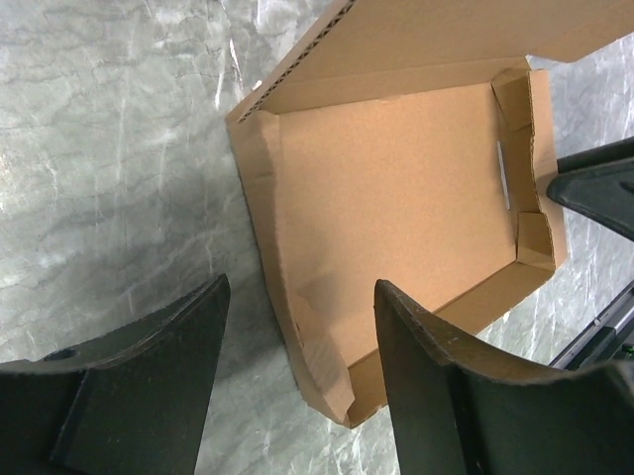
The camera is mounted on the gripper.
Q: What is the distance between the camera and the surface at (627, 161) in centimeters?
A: Approximately 20.8 cm
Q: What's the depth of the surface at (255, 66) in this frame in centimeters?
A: Approximately 16.7 cm
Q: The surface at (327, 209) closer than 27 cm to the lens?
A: Yes
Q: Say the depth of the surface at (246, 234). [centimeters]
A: Approximately 16.9 cm
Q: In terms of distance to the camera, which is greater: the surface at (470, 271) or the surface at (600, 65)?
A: The surface at (600, 65)
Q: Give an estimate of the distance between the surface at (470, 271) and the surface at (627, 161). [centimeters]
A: Approximately 10.3 cm
